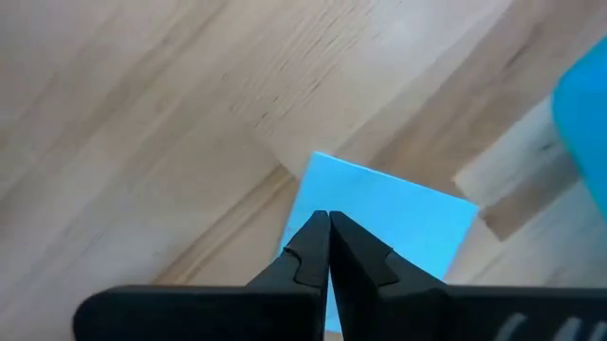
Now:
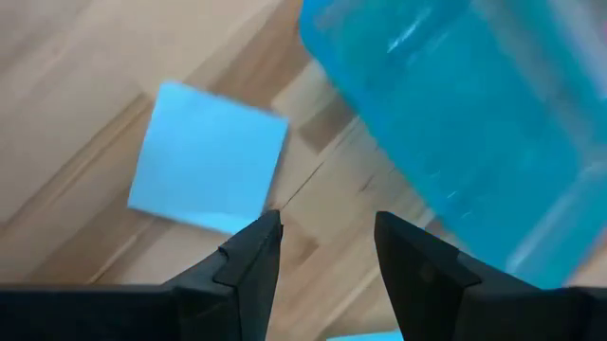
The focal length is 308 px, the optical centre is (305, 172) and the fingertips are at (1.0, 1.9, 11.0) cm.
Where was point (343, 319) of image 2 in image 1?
out of view
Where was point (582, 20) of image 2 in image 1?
out of view
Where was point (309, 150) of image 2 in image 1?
[493, 234]
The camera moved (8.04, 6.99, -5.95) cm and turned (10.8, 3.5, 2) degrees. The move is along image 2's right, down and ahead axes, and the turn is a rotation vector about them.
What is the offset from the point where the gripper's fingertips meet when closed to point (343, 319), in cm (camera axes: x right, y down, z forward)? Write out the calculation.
In image 1: out of view, so can't triangulate
Depth ~ 21.8 cm
Right of the camera = (x - centre x) * depth / focal length = (343 - 305) * 21.8 / 308 = 2.7 cm
Down from the camera = (y - centre y) * depth / focal length = (319 - 172) * 21.8 / 308 = 10.4 cm
Offset = (right, down, depth) - fingertips = (2.7, 10.4, 21.8) - (1.0, 1.9, 11.0) = (1.7, 8.5, 10.8) cm
Is that point where the fingertips would close? no
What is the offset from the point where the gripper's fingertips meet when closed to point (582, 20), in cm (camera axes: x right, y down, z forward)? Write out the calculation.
In image 1: out of view, so can't triangulate
Depth ~ 23.1 cm
Right of the camera ~ 21.0 cm
Down from the camera ~ -11.6 cm
Offset = (right, down, depth) - fingertips = (21.0, -11.6, 23.1) - (1.0, 1.9, 11.0) = (20.0, -13.5, 12.1) cm
Is that point where the fingertips would close? no
